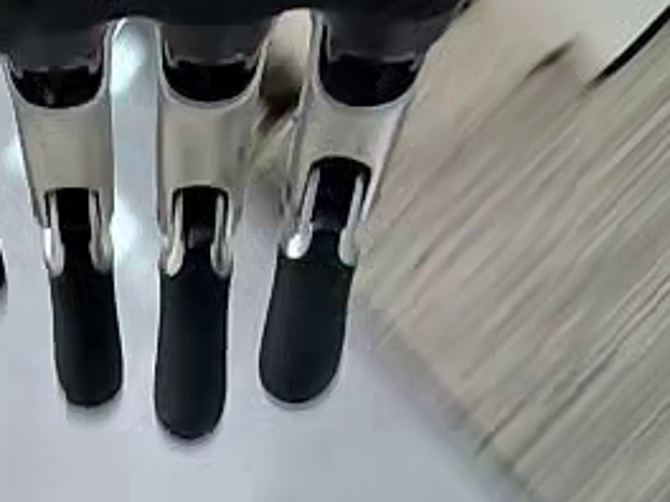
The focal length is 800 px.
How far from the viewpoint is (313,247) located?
0.447ft

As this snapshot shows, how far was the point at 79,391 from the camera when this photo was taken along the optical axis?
15.4 centimetres

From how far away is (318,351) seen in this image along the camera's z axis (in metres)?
0.149

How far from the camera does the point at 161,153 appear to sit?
0.450 feet

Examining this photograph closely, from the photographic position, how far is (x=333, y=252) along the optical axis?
0.138 metres

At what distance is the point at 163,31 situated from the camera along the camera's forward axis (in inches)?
3.58

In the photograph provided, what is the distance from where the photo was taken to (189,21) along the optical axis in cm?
7.7

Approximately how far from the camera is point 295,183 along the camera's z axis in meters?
0.131

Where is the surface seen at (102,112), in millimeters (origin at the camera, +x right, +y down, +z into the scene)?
(-35, -21, 124)

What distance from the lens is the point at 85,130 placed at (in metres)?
0.122

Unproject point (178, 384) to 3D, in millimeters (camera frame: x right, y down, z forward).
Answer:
(-31, 26, 162)
